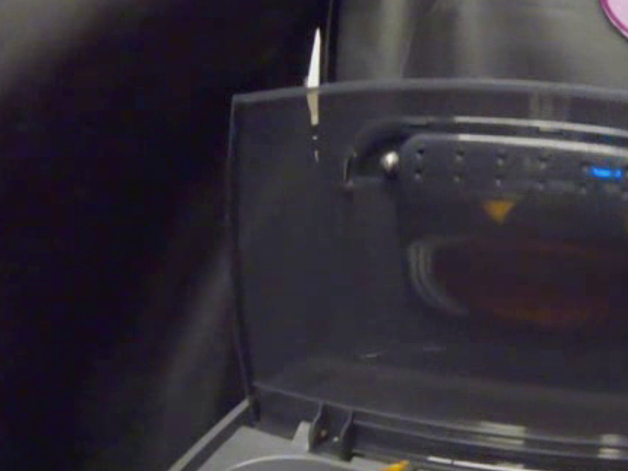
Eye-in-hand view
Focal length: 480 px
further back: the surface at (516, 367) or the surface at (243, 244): The surface at (243, 244)
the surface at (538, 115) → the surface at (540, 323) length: 11.7 cm
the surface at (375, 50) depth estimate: 43.4 cm
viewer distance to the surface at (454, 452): 24.0 cm
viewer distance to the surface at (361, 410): 26.8 cm
